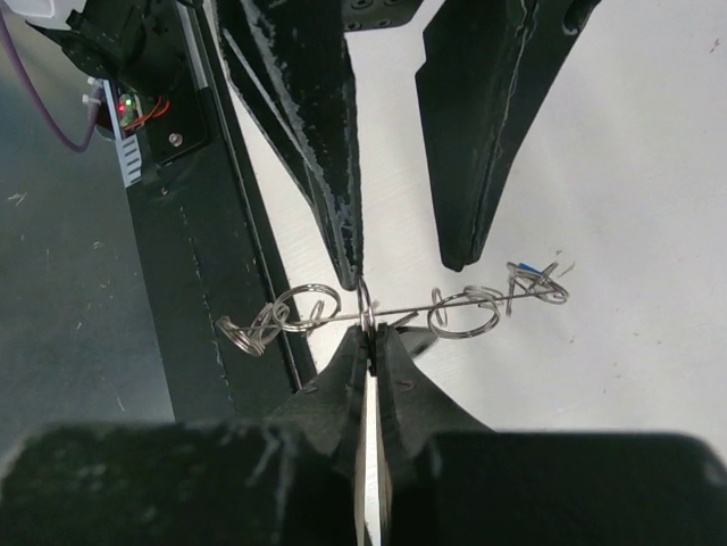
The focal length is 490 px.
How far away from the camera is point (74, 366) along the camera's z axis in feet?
1.758

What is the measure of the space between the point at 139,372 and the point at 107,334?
59 mm

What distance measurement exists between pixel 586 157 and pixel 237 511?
0.434 m

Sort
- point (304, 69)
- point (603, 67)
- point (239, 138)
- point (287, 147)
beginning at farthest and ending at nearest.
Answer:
point (239, 138) > point (603, 67) > point (287, 147) > point (304, 69)

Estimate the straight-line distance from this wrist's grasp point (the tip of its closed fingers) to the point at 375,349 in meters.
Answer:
0.026

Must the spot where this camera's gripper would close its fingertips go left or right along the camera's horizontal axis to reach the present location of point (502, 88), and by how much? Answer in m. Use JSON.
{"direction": "right", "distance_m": 0.031}

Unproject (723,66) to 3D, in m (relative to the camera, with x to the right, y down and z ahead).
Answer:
(0.286, -0.164, 0.380)

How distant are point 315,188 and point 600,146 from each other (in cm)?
34.9

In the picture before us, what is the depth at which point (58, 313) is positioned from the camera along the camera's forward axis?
0.553 m

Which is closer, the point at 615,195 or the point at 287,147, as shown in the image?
the point at 287,147

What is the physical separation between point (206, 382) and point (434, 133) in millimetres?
402

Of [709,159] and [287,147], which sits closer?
[287,147]

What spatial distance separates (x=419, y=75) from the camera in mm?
156

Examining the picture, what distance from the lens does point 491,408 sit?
398 millimetres

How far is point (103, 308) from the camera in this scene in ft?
1.752

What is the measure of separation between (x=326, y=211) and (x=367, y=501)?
7.1 cm

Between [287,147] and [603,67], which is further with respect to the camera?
[603,67]

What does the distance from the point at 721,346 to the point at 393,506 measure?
0.402 meters

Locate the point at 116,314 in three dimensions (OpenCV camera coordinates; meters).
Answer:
(-0.263, 0.044, 0.527)

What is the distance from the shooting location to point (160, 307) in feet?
1.673

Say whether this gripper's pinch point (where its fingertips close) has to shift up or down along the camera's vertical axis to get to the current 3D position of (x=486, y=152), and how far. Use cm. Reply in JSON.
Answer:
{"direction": "up", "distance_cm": 5.1}

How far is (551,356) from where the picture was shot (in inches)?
15.33

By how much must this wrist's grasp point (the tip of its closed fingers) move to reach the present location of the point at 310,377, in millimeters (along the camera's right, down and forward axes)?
(-51, 76, 301)

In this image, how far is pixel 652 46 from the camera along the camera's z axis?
1.309ft

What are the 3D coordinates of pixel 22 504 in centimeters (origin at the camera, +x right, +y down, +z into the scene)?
(-2.1, 1.4, 3.1)

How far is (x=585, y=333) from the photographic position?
1.259ft

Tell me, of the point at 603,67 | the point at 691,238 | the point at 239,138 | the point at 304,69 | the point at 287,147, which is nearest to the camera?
the point at 304,69
